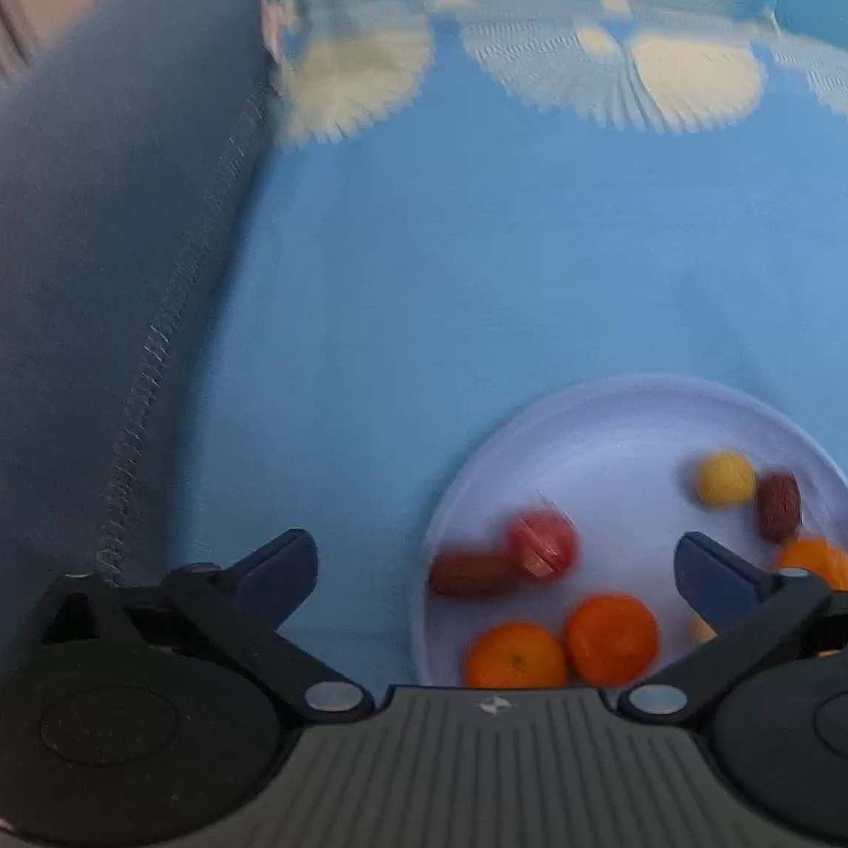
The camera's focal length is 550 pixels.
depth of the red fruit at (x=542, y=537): 20 cm
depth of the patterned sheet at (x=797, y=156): 35 cm
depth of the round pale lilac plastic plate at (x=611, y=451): 24 cm
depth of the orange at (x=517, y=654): 18 cm
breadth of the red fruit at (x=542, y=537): 3 cm
